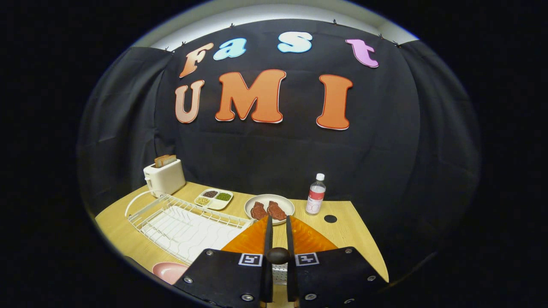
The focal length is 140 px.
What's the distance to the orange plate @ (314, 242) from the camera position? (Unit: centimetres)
Around 8.3 centimetres.
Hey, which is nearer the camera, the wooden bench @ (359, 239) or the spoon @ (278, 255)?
The spoon is closest.
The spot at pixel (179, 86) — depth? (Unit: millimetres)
I'd estimate 631 millimetres.
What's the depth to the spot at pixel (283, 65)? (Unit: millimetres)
It's 516 millimetres away.
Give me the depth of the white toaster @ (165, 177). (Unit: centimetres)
It's about 46.6 centimetres away.
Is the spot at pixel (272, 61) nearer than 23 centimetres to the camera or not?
No.
